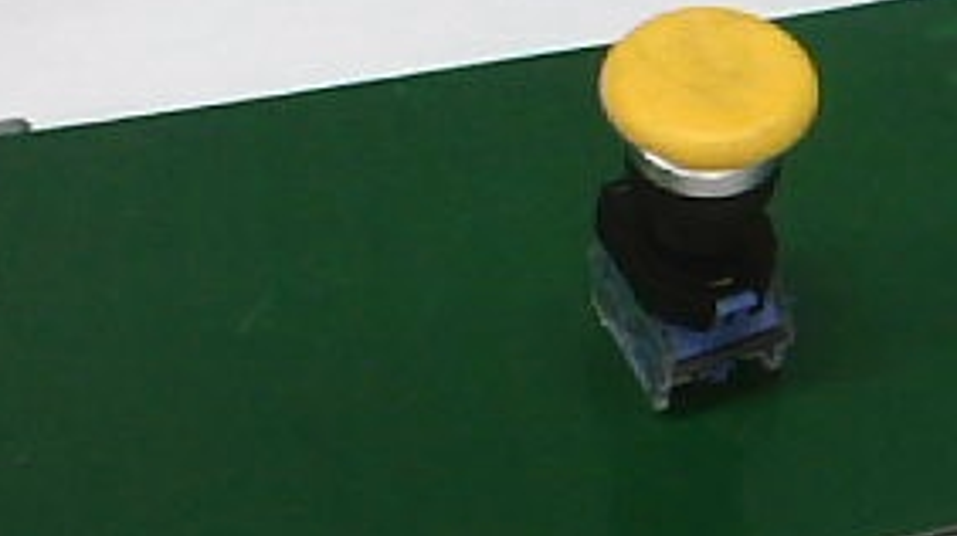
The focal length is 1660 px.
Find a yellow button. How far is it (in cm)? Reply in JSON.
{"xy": [710, 89], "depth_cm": 28.2}
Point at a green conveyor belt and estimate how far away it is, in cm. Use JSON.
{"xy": [55, 429], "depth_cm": 33.4}
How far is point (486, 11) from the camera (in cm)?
51.7
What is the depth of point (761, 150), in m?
0.28
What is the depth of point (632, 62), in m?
0.29
